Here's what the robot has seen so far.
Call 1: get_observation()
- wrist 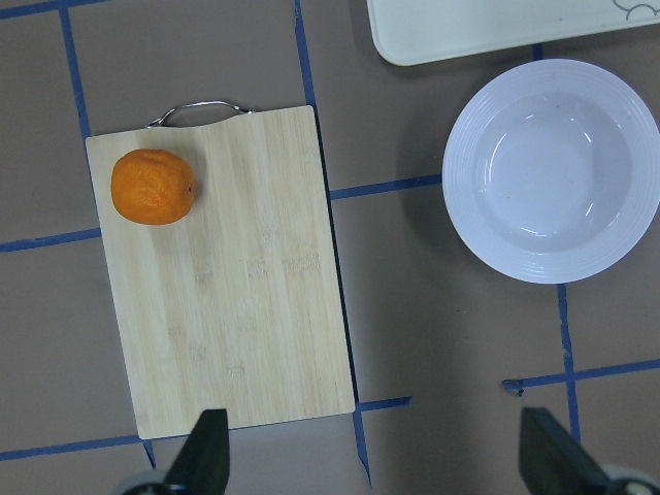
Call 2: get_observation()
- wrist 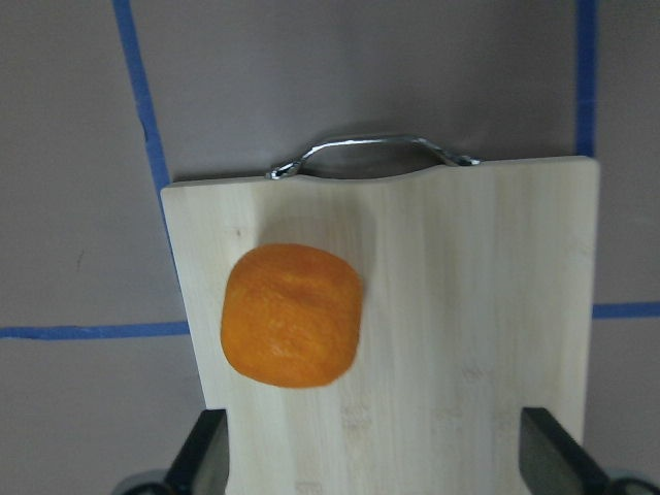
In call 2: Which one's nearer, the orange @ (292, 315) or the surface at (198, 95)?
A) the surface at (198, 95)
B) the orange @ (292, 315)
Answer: B) the orange @ (292, 315)
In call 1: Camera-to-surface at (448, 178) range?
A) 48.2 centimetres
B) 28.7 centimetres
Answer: A) 48.2 centimetres
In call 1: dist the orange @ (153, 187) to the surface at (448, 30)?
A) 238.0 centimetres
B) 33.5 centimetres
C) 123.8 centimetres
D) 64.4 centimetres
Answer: B) 33.5 centimetres
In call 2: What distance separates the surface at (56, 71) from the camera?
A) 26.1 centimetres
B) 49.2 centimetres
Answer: A) 26.1 centimetres
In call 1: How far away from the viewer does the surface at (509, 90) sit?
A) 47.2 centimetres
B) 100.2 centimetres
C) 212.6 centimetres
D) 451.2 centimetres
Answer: A) 47.2 centimetres
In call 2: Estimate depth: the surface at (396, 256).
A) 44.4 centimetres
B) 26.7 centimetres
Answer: B) 26.7 centimetres
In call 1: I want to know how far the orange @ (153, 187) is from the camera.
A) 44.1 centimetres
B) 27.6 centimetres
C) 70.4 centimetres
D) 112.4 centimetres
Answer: A) 44.1 centimetres
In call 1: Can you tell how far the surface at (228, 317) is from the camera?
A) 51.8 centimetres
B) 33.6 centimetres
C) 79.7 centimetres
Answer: A) 51.8 centimetres
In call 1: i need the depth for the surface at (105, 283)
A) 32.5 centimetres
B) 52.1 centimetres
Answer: B) 52.1 centimetres
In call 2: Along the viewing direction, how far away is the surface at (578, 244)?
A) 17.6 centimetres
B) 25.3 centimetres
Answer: B) 25.3 centimetres
